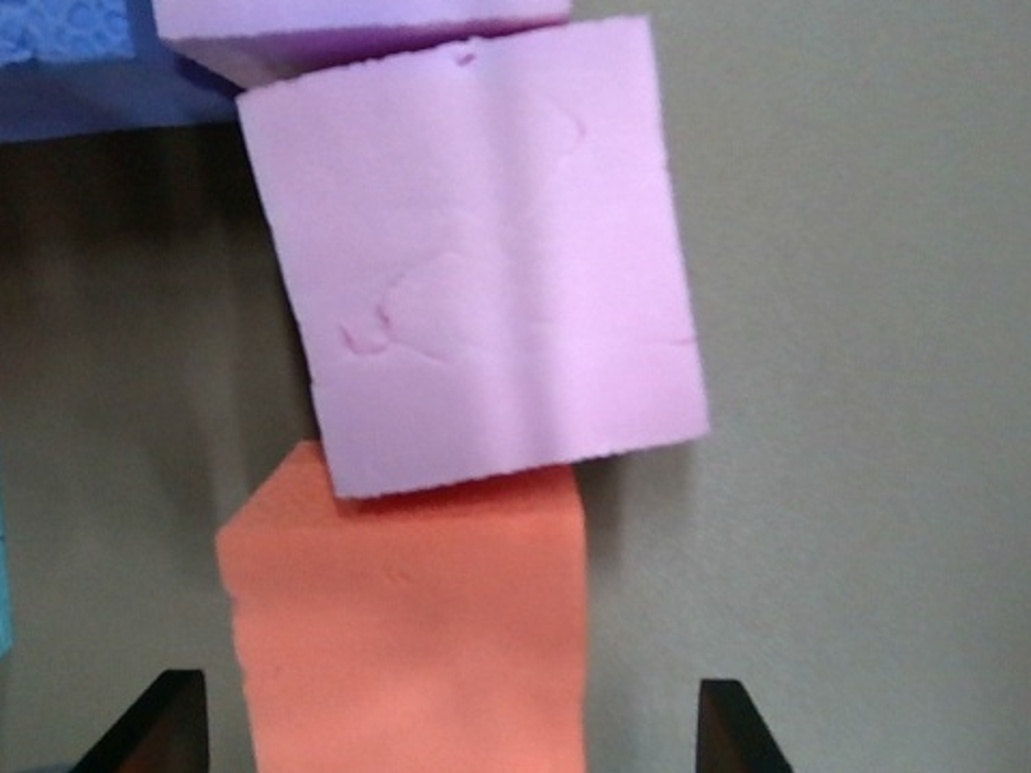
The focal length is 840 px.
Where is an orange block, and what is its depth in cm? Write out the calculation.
Location: (411, 628)
Endpoints: (240, 656), (585, 640)
Span in pixels = sqrt((585 - 240)^2 + (656 - 640)^2) = 345 px
Physical span: about 5.4 cm
Depth = focal length * physical span / span in pixels = 840 * 5.4 / 345 = 13.1 cm
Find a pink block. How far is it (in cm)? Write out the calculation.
Location: (469, 194)
Endpoints: (440, 48), (515, 469)
Span in pixels = sqrt((515 - 440)^2 + (469 - 48)^2) = 428 px
Physical span: about 6.1 cm
Depth = focal length * physical span / span in pixels = 840 * 6.1 / 428 = 12.0 cm
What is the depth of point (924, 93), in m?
0.17
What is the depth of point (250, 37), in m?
0.12
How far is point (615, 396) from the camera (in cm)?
12.5
